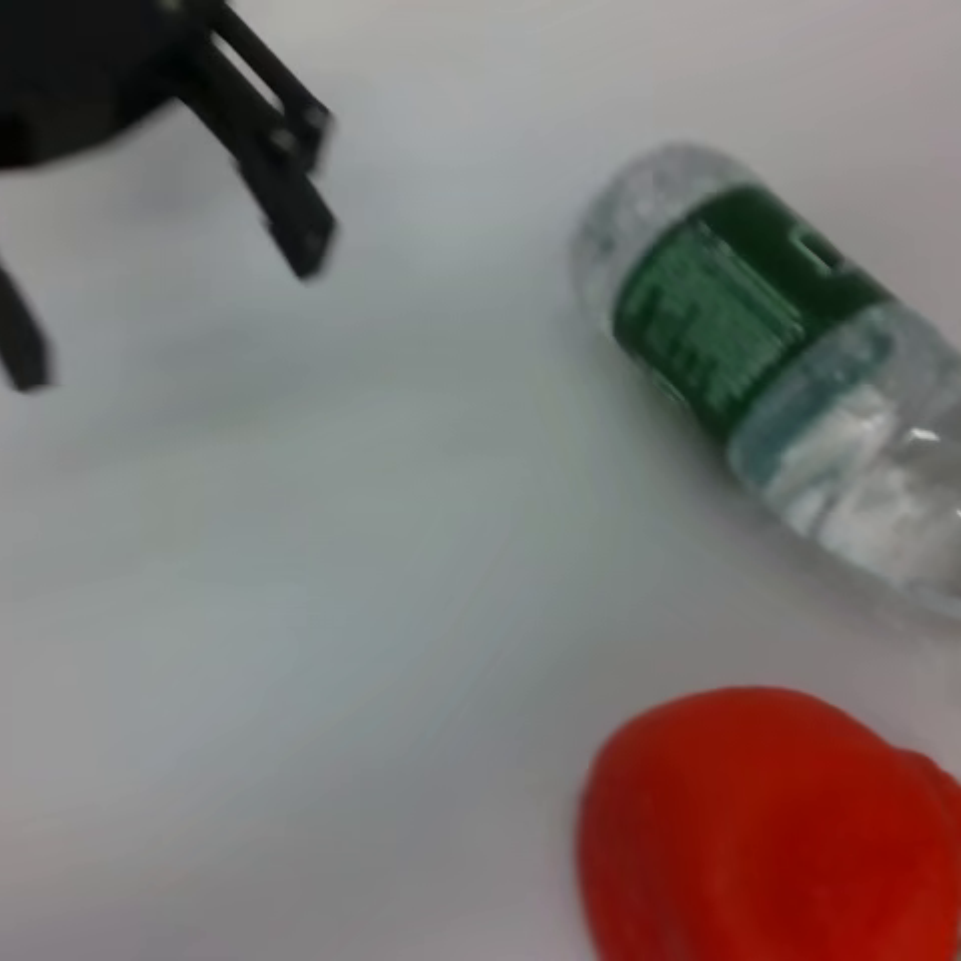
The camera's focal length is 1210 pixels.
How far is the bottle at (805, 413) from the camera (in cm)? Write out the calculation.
True size ≈ 5.9 cm
Edge pixels: (743, 485), (903, 304)
Size in the image = √((903 − 743)² + (485 − 304)²) = 242 px
Depth = focal length × true size / size in the image = 1210 × 5.9 / 242 = 29.5 cm
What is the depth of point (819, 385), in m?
0.296
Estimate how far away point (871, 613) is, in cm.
31.9
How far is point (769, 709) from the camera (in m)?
0.259
